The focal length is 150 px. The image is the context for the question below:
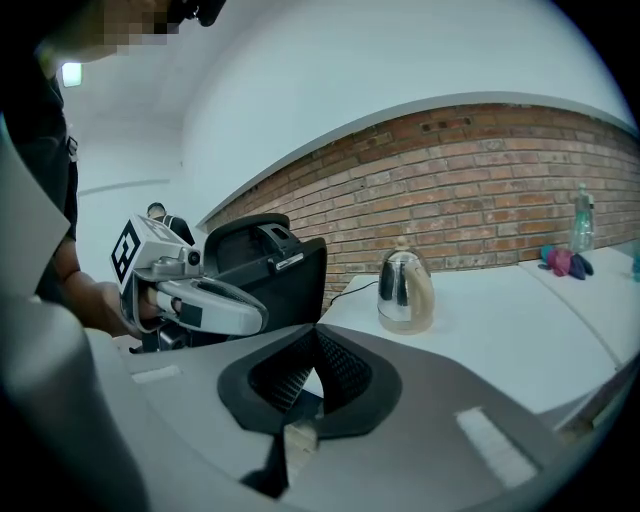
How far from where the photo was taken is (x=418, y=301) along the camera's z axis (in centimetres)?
30.6

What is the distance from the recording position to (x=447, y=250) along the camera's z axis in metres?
0.54

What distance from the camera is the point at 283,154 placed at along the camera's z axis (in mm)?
687

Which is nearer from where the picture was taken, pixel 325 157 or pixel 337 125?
pixel 337 125

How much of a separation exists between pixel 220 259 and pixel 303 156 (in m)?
0.74

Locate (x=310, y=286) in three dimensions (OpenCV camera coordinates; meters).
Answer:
(-0.026, 0.132, 0.551)

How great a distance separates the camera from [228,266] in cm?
33.6

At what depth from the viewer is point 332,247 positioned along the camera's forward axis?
839 millimetres

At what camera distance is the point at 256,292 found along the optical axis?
0.36 meters

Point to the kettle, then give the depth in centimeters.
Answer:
(404, 291), 32.1 centimeters

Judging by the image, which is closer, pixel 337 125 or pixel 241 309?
pixel 241 309

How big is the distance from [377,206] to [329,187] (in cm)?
26.8

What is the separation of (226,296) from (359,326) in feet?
1.25

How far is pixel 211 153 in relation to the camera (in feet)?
3.48

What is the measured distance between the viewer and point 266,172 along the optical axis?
826 millimetres

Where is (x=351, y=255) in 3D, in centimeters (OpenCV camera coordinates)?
(18.0, 2.5, 79.1)

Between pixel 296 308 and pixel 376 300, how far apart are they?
289 millimetres

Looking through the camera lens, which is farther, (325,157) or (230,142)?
(230,142)
